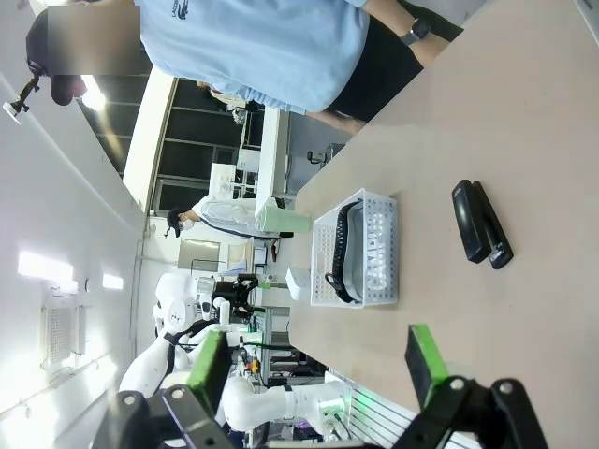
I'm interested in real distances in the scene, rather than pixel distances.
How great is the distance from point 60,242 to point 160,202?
2.85 m

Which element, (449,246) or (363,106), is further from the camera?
(363,106)

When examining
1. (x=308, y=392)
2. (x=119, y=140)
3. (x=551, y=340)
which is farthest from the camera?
(x=119, y=140)

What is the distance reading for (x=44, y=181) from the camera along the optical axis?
201.9 centimetres

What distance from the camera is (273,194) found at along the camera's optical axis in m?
1.90

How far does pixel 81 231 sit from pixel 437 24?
323.3 centimetres

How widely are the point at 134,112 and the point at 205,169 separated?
57.71 inches

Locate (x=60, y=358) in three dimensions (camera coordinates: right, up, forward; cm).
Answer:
(-198.0, -106.2, 215.8)

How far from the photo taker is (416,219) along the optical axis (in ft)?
1.80

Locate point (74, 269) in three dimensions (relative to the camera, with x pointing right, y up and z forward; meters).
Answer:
(-2.051, -0.357, 2.593)

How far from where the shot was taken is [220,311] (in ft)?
3.06

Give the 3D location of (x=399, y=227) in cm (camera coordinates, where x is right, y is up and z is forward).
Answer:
(18.4, 0.6, 60.3)

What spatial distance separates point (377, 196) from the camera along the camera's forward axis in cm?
60.0

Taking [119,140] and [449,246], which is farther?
[119,140]

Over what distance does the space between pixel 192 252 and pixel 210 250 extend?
0.26 m

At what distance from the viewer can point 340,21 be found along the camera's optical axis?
612mm

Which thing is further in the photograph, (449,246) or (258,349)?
(258,349)

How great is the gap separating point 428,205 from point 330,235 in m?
0.36

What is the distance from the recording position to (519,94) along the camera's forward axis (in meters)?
0.33

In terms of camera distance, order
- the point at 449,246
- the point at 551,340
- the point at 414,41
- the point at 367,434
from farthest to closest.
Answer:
the point at 367,434 > the point at 414,41 > the point at 449,246 > the point at 551,340

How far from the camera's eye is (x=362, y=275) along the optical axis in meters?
0.59

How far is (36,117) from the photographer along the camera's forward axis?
178.6 cm

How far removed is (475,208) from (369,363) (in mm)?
408
